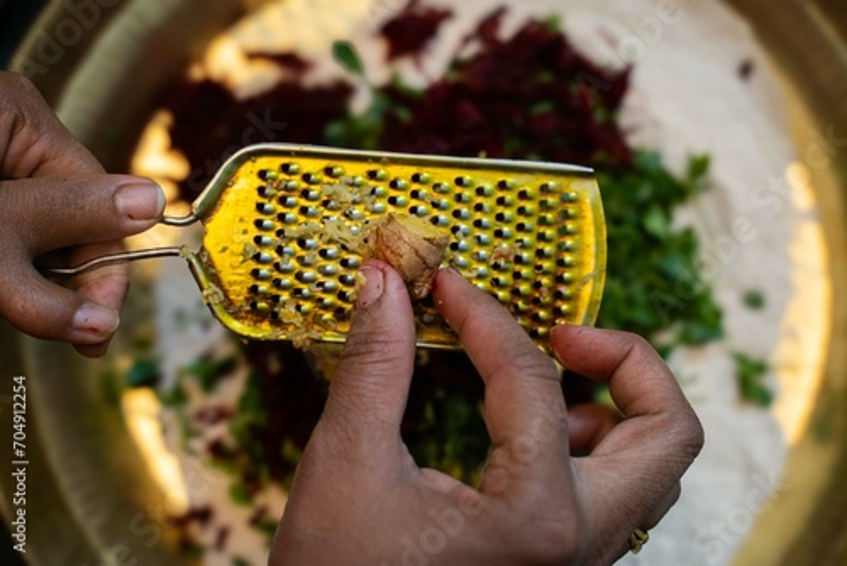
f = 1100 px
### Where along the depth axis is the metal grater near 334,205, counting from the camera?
16.1 inches.

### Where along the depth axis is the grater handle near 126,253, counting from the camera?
15.7 inches.

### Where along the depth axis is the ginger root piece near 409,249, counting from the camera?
14.9 inches.

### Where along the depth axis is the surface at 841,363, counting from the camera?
20.2 inches.

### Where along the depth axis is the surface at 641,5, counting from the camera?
20.5 inches.

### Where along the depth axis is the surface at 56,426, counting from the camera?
19.6 inches.

